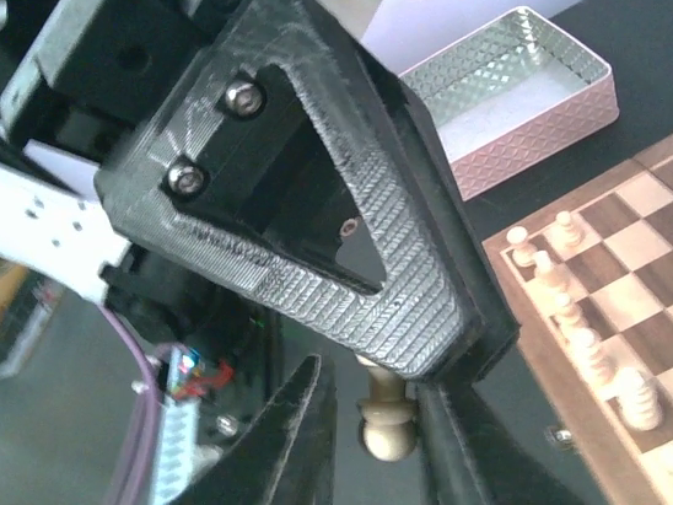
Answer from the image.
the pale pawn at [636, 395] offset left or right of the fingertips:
4.9 in right
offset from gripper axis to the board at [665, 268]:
7.2 in right, then 3.6 in down
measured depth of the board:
11.7 in
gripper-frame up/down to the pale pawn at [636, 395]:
4.1 in down
